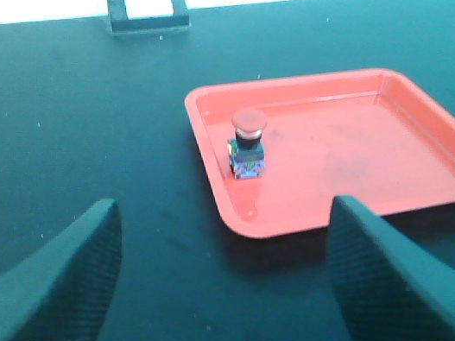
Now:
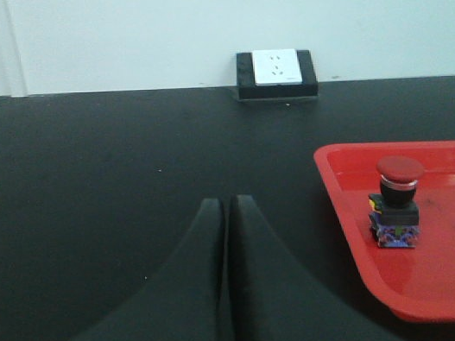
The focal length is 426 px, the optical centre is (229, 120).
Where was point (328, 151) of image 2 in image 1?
[197, 96]
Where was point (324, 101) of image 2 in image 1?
[194, 33]
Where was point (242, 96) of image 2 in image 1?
[114, 29]
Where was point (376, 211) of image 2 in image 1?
[232, 153]
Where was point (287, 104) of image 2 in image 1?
[160, 38]
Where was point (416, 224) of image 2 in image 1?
[262, 159]
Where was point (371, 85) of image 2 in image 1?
[237, 11]
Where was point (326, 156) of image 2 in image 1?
[195, 101]
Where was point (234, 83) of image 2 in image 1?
[105, 12]
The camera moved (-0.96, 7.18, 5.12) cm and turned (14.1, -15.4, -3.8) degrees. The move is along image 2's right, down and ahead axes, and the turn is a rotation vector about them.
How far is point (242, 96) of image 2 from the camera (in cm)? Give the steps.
In image 1: (114, 29)
Lens distortion: small
Corrected for the turn = (114, 29) rotated by (-14.1, 15.4, 3.8) degrees = (235, 134)
Parallax in y = 134 − 96 = 38 px
Pixels from centre = 134 − 120 = 14 px
Depth = (focal length × move down − pixels from centre × move ahead) / parallax = (426 × 7.18 − 14 × 5.12) / 38 = (3058.68 − 71.68) / 38 = 2987 / 38 = 78.6 cm
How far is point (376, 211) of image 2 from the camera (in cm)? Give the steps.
In image 1: (232, 153)
Lens distortion: small
Corrected for the turn = (232, 153) rotated by (-14.1, 15.4, 3.8) degrees = (347, 271)
Parallax in y = 271 − 211 = 60 px
Pixels from centre = 271 − 120 = 151 px
Depth = (focal length × move down − pixels from centre × move ahead) / parallax = (426 × 7.18 − 151 × 5.12) / 60 = (3058.68 − 773.12) / 60 = 2285.56 / 60 = 38.1 cm
